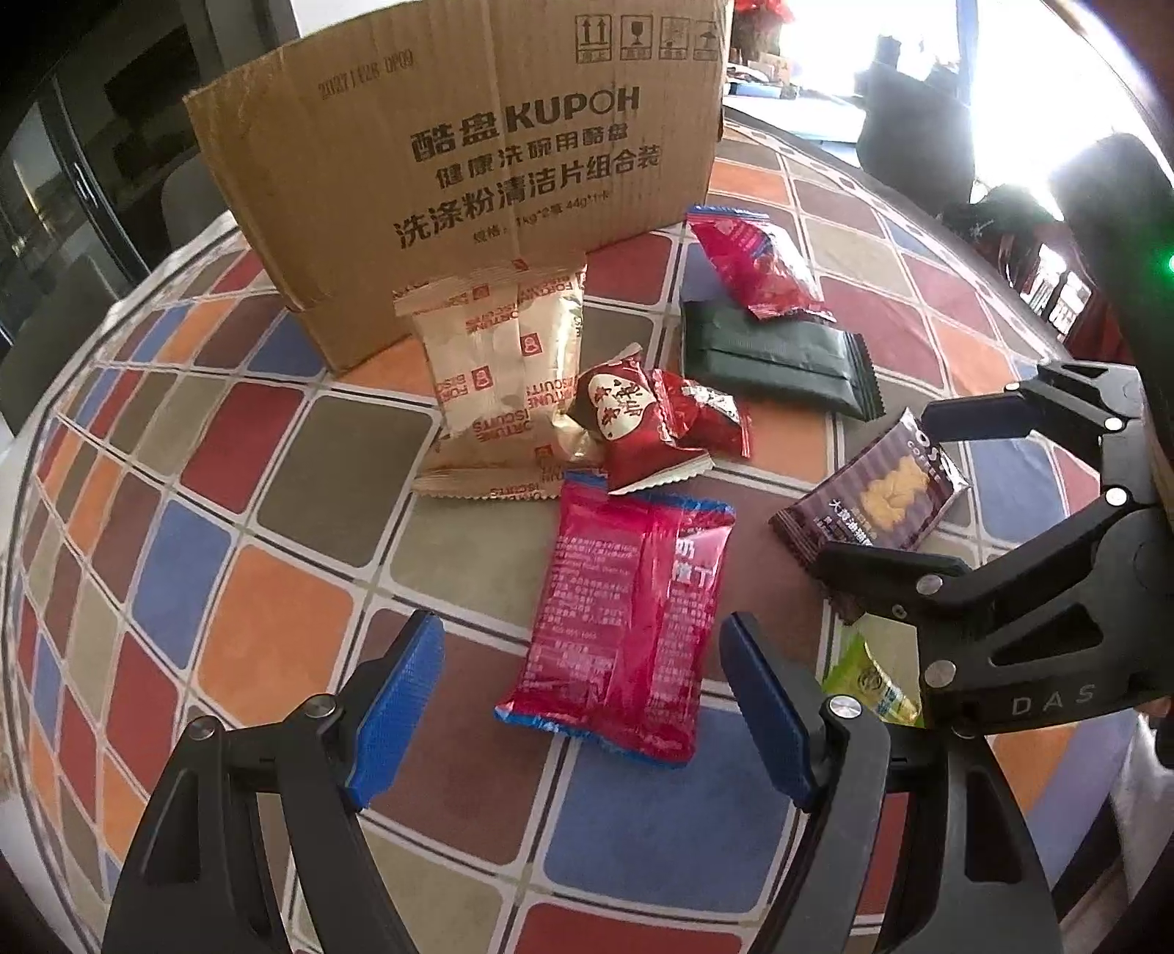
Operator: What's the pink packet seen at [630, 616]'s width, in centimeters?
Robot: ~4.8 centimeters
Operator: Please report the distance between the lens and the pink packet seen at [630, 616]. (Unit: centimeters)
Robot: ~11.8 centimeters
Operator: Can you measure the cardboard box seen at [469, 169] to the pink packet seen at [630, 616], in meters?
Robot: ~0.170 meters
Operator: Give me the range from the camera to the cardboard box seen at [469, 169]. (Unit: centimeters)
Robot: ~13.7 centimeters
